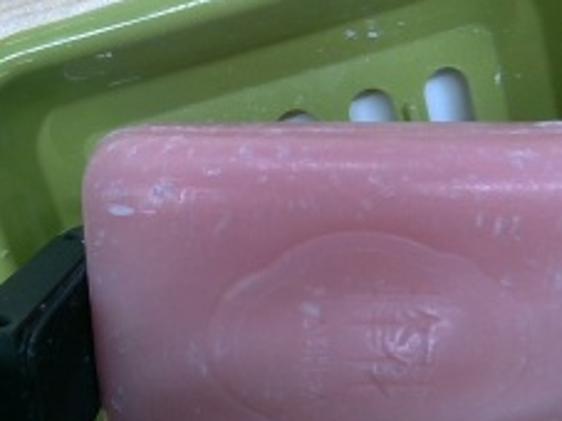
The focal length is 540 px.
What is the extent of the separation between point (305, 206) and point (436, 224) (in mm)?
15

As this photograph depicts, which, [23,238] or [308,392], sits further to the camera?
[23,238]

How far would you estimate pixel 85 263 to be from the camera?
0.078 m

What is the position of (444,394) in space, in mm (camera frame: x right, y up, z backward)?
(21, -24, -68)

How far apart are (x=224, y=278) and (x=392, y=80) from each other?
0.074m

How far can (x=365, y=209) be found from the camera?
62 millimetres

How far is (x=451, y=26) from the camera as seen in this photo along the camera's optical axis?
12.0 centimetres

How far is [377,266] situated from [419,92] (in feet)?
0.230

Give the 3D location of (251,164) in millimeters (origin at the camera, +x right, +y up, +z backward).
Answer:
(-3, 5, -62)

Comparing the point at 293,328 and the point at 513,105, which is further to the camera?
the point at 513,105

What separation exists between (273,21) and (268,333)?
0.061 m

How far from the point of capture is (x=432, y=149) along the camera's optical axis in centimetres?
6.1

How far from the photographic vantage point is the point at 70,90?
0.349ft

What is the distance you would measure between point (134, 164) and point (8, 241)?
0.050 meters

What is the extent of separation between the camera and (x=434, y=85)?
123mm

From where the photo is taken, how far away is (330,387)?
0.068 m

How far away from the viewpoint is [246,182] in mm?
62

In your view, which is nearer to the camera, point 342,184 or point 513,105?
point 342,184

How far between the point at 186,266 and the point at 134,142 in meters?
0.016

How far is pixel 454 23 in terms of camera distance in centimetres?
11.9

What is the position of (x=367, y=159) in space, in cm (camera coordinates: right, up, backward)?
(1.0, 0.6, -6.1)
